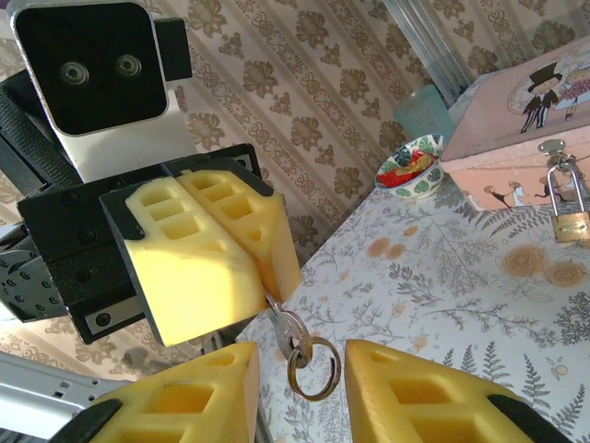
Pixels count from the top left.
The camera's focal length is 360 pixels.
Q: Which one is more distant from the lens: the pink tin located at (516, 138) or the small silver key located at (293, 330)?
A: The pink tin is further away.
